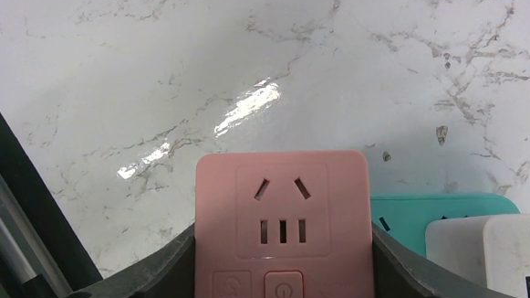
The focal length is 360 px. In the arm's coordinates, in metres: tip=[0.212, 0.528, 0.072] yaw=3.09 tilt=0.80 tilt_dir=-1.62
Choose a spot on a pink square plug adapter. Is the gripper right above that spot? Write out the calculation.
Pink square plug adapter: pixel (283, 233)
Going straight down, the gripper lands at: (285, 229)
Offset right in the image ≈ 0.000 m
Offset up in the image ≈ 0.005 m
Image right, in the arm's axes = (cos(yaw), sin(yaw)) = (cos(3.09), sin(3.09)) = (-0.999, 0.052)
Image up, in the arm's axes = (-sin(yaw), cos(yaw)) = (-0.052, -0.999)
Move = offset right * image right + offset up * image up = 0.000 * (-0.999, 0.052) + 0.005 * (-0.052, -0.999) = (0.000, -0.005) m
New position = tip + move = (0.212, 0.528) + (0.000, -0.005) = (0.212, 0.523) m
Distance to move = sqrt(0.000^2 + (-0.005)^2) = 0.005 m
Lined up (within 0.02 m)? 0.005 < 0.02, so yes
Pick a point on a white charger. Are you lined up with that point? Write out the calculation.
White charger: pixel (506, 253)
Going straight down, the gripper lands at: (285, 229)
Offset right in the image ≈ 0.076 m
Offset up in the image ≈ -0.004 m
Image right, in the arm's axes = (cos(yaw), sin(yaw)) = (cos(3.09), sin(3.09)) = (-0.999, 0.052)
Image up, in the arm's axes = (-sin(yaw), cos(yaw)) = (-0.052, -0.999)
Move = offset right * image right + offset up * image up = 0.076 * (-0.999, 0.052) + (-0.004) * (-0.052, -0.999) = (-0.076, 0.008) m
New position = tip + move = (0.212, 0.528) + (-0.076, 0.008) = (0.136, 0.536) m
Distance to move = sqrt((-0.076)^2 + 0.008^2) = 0.076 m
Lined up (within 0.02 m)? 0.076 >= 0.02, so no
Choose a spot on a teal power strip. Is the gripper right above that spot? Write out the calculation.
Teal power strip: pixel (438, 215)
Going straight down, the gripper lands at: (285, 229)
Offset right in the image ≈ 0.076 m
Offset up in the image ≈ 0.001 m
Image right, in the arm's axes = (cos(yaw), sin(yaw)) = (cos(3.09), sin(3.09)) = (-0.999, 0.052)
Image up, in the arm's axes = (-sin(yaw), cos(yaw)) = (-0.052, -0.999)
Move = offset right * image right + offset up * image up = 0.076 * (-0.999, 0.052) + 0.001 * (-0.052, -0.999) = (-0.076, 0.003) m
New position = tip + move = (0.212, 0.528) + (-0.076, 0.003) = (0.136, 0.531) m
Distance to move = sqrt((-0.076)^2 + 0.003^2) = 0.076 m
Lined up (within 0.02 m)? 0.076 >= 0.02, so no
